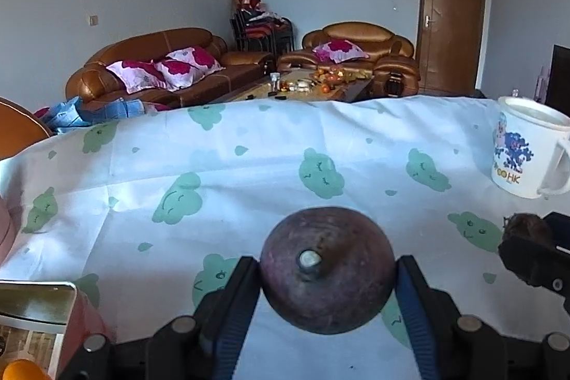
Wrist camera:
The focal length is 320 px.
Q1. Exceeds 12 centimeters in width: the round dark purple fruit @ (328, 264)?
A1. No.

